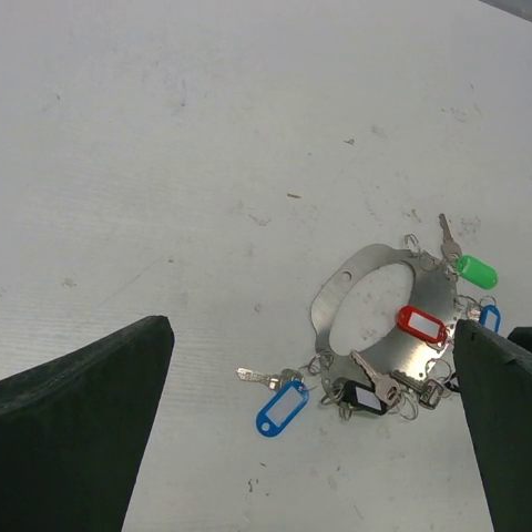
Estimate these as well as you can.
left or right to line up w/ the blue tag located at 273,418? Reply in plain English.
I'd say left.
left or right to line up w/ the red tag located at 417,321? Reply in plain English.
I'd say right.
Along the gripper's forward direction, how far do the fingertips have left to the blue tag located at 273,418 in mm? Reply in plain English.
61 millimeters from the fingertips.
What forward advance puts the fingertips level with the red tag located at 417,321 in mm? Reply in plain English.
Around 159 millimeters to go.
